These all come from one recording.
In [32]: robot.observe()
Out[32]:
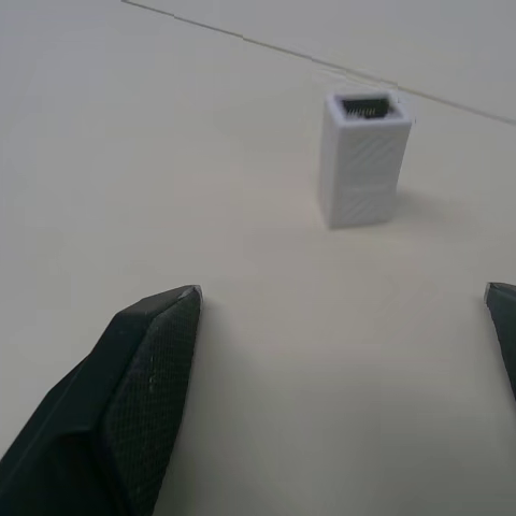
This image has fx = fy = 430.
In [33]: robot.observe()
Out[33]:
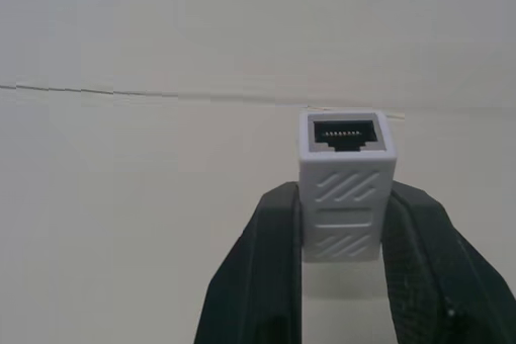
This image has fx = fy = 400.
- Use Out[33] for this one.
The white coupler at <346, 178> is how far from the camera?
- roughly 8.2 centimetres
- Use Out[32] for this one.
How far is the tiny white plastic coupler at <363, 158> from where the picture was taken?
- roughly 10.1 centimetres
